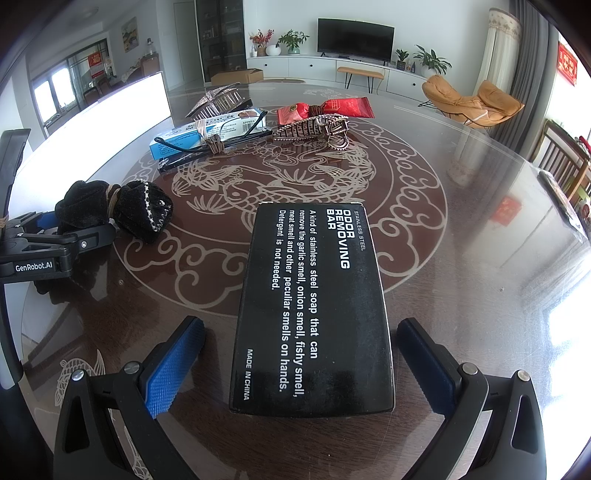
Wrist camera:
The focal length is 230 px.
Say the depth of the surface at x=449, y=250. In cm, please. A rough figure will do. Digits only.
14
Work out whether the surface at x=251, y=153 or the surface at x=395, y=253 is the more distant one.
surface at x=251, y=153
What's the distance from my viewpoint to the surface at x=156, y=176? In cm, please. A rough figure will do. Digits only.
20
